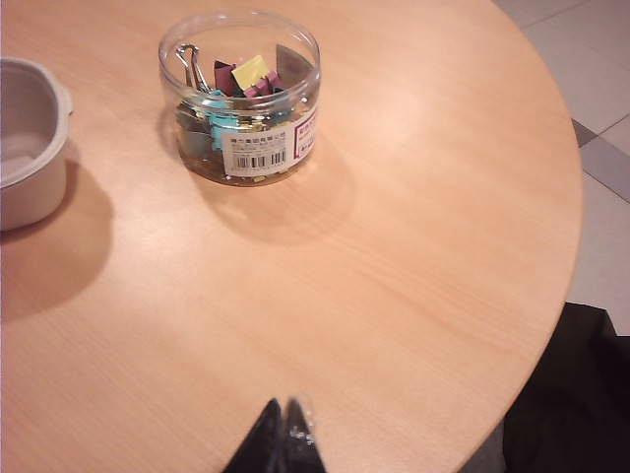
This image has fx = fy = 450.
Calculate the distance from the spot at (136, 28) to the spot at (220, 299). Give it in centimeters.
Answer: 28.0
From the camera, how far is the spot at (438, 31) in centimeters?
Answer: 42.5
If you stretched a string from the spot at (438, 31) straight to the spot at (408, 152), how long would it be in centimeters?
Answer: 17.3
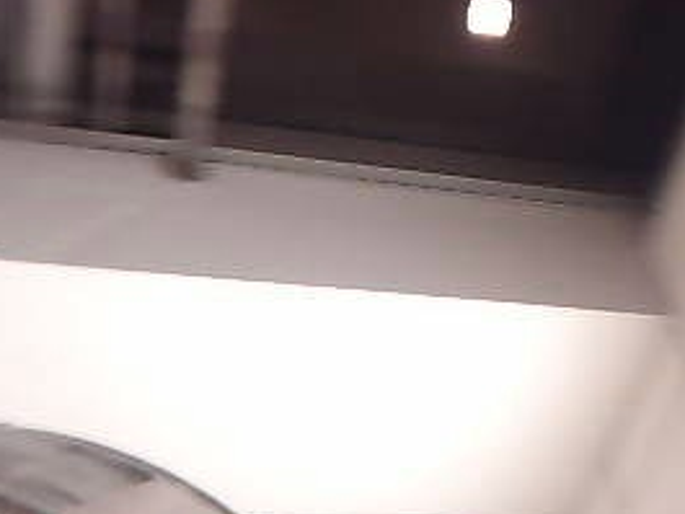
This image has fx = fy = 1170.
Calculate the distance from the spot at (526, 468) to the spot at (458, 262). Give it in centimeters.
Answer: 72.8
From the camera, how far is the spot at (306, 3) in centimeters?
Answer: 325.4
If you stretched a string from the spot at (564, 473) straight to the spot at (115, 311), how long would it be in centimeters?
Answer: 143.3
